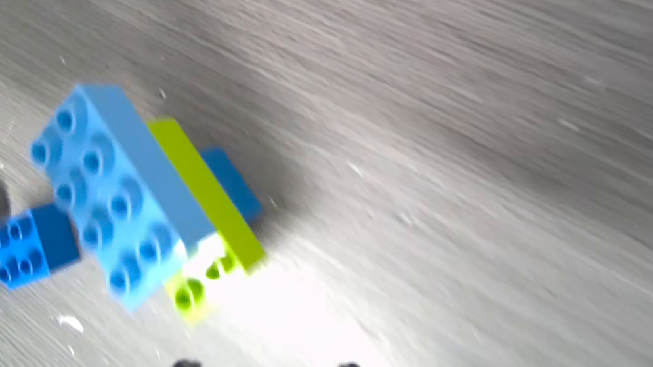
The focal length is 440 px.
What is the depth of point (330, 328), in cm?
17.8
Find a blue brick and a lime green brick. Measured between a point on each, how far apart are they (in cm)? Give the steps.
Blue brick: pixel (34, 242), depth ≈ 21.1 cm
Lime green brick: pixel (200, 286), depth ≈ 15.1 cm
Difference in the image plane ≈ 9.1 cm
Depth difference = 21.1 − 15.1 = 6.0 cm
Straight-line distance = √(difference in the image plane² + depth difference²) = √(9.1² + 6.0²) = 10.9 cm
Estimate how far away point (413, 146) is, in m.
0.162
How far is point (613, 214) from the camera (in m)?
0.140
